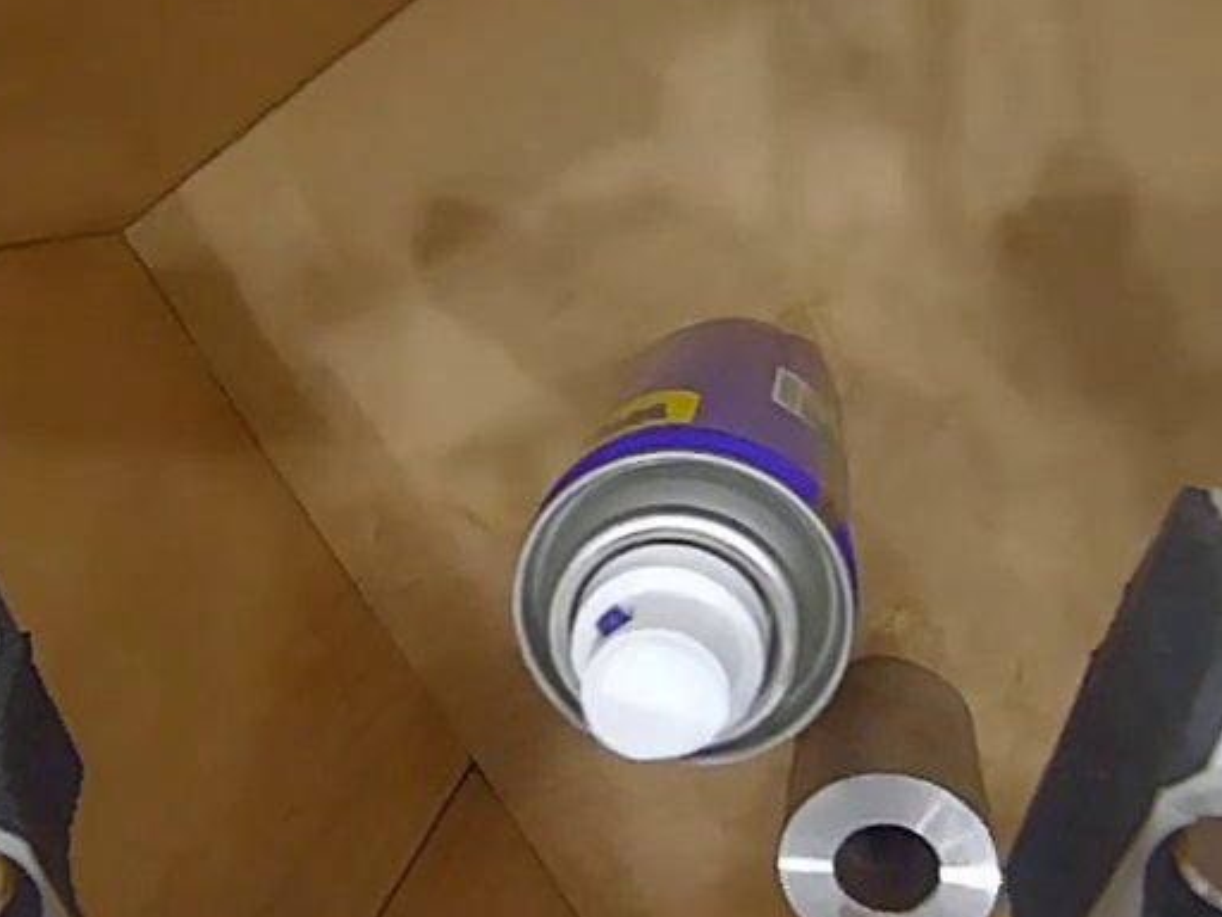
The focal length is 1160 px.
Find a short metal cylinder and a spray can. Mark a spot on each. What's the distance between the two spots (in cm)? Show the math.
Short metal cylinder: pixel (884, 856), depth: about 21.1 cm
Spray can: pixel (683, 602), depth: about 13.4 cm
Difference across the image: about 6.9 cm
Depth difference = 21.1 - 13.4 = 7.7 cm
Straight-line distance = sqrt(difference across the image^2 + depth difference^2) = sqrt(6.9^2 + 7.7^2) = 10.3 cm
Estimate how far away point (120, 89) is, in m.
0.181
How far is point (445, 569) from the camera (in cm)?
25.9
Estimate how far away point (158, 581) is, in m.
0.212
